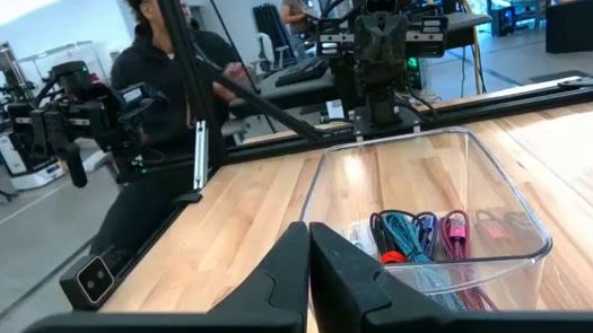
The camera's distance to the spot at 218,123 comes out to 81 cm.
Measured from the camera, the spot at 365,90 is 71 cm away.
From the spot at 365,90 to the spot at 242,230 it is 37 cm.
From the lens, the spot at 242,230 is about 52 cm away.
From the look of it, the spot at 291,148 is 78 cm from the camera.
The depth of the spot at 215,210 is 61 cm.
